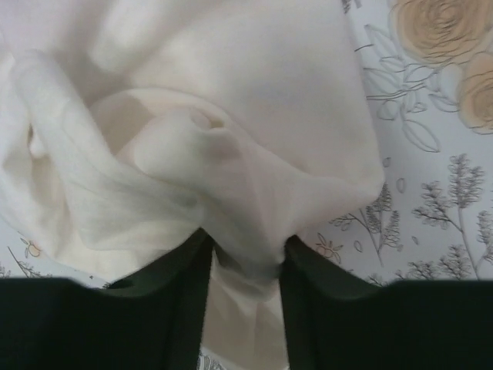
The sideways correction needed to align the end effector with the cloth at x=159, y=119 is 0.036 meters to the left.
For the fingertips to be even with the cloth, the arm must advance 0.025 meters.
